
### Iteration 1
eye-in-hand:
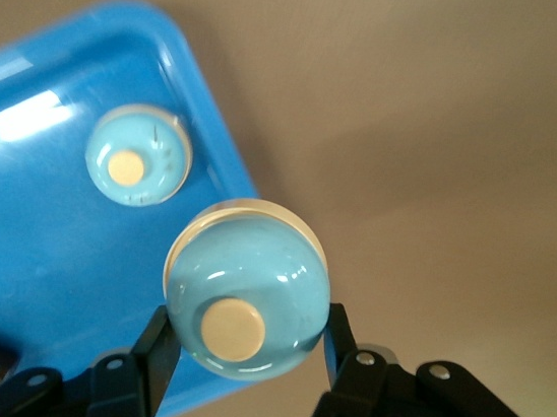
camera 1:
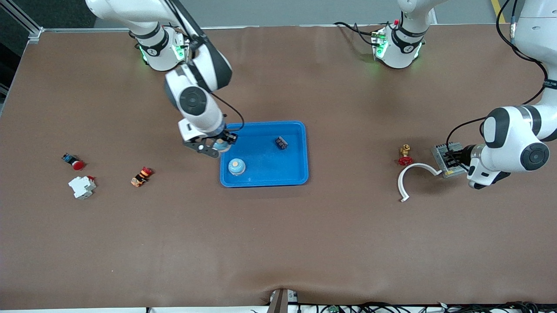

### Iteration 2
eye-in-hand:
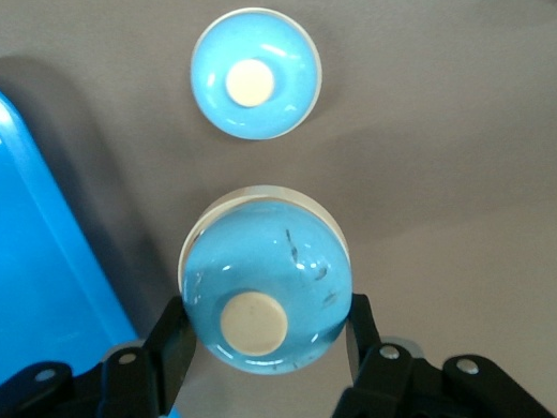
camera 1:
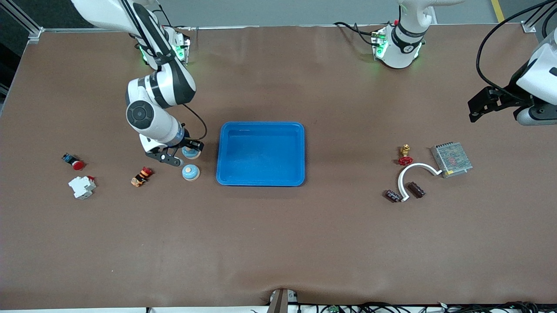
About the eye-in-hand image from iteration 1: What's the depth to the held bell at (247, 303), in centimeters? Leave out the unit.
11.7
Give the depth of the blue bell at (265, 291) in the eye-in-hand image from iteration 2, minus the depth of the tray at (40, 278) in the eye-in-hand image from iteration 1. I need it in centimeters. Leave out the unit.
-15.8
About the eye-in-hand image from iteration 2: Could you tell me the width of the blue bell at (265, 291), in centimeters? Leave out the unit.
5.4
